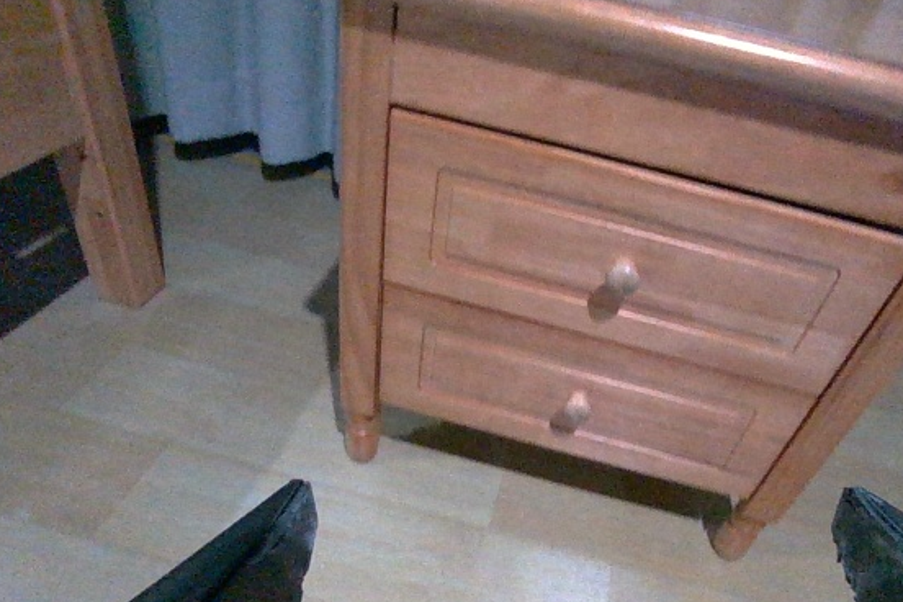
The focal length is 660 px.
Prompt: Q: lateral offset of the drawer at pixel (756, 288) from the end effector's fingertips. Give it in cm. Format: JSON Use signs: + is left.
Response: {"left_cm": -16.3}

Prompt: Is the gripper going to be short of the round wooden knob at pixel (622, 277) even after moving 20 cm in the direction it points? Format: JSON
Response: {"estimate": true}

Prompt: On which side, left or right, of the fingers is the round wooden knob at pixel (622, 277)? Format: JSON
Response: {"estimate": "right"}

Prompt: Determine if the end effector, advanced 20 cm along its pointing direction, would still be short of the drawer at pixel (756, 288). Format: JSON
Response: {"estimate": true}

